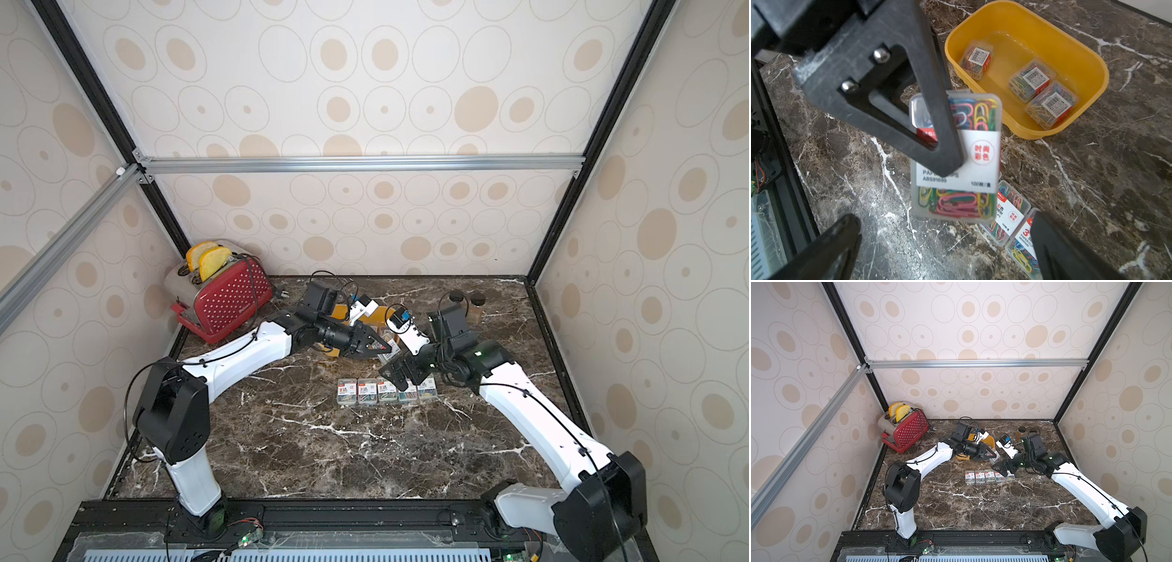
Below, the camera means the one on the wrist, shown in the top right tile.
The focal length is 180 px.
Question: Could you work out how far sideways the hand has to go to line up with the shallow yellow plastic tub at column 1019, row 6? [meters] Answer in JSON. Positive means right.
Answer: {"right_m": 0.13}

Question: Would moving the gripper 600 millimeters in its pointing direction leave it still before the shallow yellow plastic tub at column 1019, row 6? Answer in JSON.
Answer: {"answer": false}

